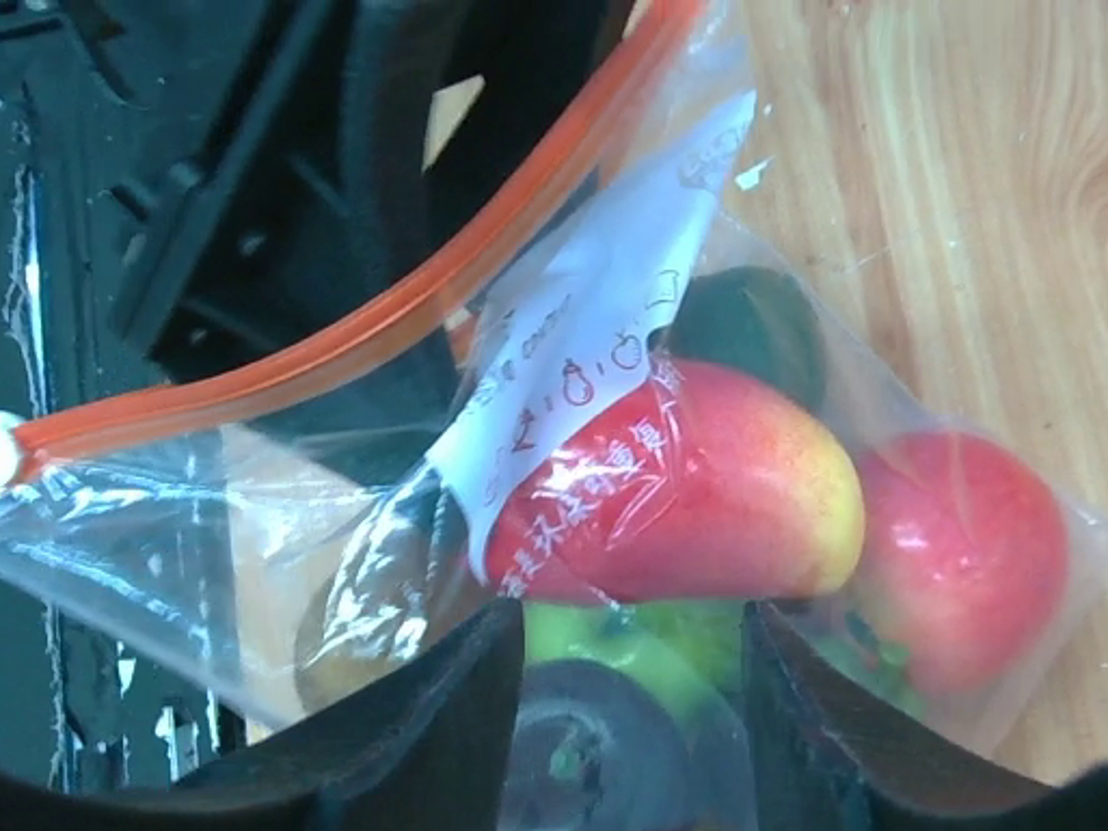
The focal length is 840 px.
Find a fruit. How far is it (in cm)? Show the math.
Position in the image: (962, 573)
Opposite edges: (949, 694), (971, 435)
Span in the image = √((971 - 949)² + (694 - 435)²) = 260 px
True span ≈ 7.4 cm
Depth = focal length × true span / span in the image = 840 × 7.4 / 260 = 23.9 cm
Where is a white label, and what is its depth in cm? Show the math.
Position in the image: (569, 318)
Opposite edges: (522, 259), (649, 361)
Span in the image = √((649 - 522)² + (361 - 259)²) = 163 px
True span ≈ 3.3 cm
Depth = focal length × true span / span in the image = 840 × 3.3 / 163 = 17.0 cm
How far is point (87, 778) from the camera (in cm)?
32.5
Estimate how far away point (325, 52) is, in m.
0.12
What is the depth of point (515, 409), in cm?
17.6
